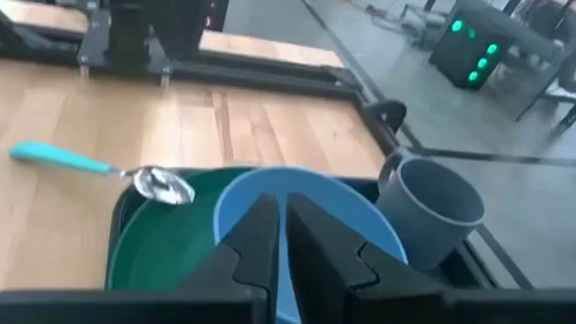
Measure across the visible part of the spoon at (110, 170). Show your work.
Physical size ≈ 18.7 cm
Endpoints: (17, 143), (193, 194)
Apparent size = √((193 − 17)² + (194 − 143)²) = 183 px
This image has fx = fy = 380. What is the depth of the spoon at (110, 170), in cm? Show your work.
Distance from the camera = focal length × physical size ÷ apparent size = 380 × 18.7 ÷ 183 = 38.8 cm
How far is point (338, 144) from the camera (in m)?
0.533
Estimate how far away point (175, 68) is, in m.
0.547
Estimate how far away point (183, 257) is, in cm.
32.2
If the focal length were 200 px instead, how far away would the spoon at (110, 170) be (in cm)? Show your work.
Distance from the camera = focal length × physical size ÷ apparent size = 200 × 18.7 ÷ 183 = 20.4 cm
